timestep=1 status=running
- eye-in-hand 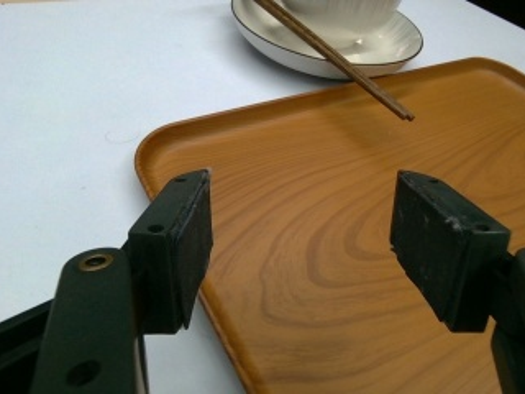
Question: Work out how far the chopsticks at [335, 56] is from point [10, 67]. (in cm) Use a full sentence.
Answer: The real-world distance between the chopsticks at [335, 56] and point [10, 67] is approximately 22.8 centimetres.

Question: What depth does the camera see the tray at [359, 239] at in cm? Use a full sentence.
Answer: In camera coordinates, the tray at [359, 239] has a depth of 19.0 centimetres.

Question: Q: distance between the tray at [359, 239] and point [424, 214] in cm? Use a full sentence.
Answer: The distance from the tray at [359, 239] to point [424, 214] is 10.3 centimetres.

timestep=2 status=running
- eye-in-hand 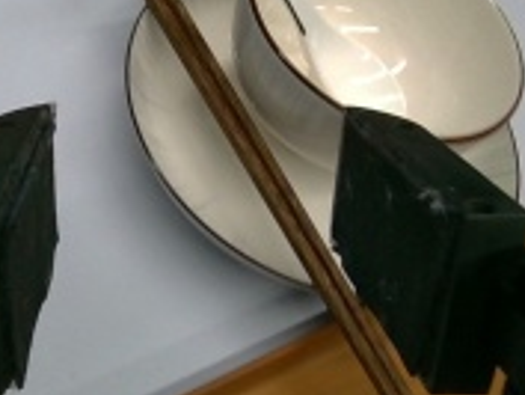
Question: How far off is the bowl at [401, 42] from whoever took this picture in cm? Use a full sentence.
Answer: The bowl at [401, 42] has a depth from the camera of 29.7 centimetres.

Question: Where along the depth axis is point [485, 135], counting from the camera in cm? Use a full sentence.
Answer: In this image, the depth of point [485, 135] is roughly 24.1 centimetres.

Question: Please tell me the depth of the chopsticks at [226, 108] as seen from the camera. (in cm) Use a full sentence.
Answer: Seen from the camera, the chopsticks at [226, 108] lies at a depth of 24.9 centimetres.

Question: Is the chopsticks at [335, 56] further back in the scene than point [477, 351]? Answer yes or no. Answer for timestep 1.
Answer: Yes.

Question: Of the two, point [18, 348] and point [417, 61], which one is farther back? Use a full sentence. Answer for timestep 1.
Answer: Comparing how far point [18, 348] and point [417, 61] are from the camera, the farther is point [417, 61].

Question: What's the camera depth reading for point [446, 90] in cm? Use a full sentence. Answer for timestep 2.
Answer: Point [446, 90] appears at a camera distance of 28.5 centimetres.

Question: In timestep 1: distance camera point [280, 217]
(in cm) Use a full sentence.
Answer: The estimated depth of point [280, 217] from the camera is 19.2 centimetres.

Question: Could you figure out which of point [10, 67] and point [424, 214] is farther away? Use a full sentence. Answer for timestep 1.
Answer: Seen from the camera, of point [10, 67] and point [424, 214] the further one is point [10, 67].

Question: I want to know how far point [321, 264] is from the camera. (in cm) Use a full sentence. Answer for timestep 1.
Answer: Looking through the camera, point [321, 264] is about 17.6 centimetres away.

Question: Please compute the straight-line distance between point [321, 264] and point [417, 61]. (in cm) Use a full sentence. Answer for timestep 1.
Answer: The 3D distance between point [321, 264] and point [417, 61] comes to 28.3 centimetres.

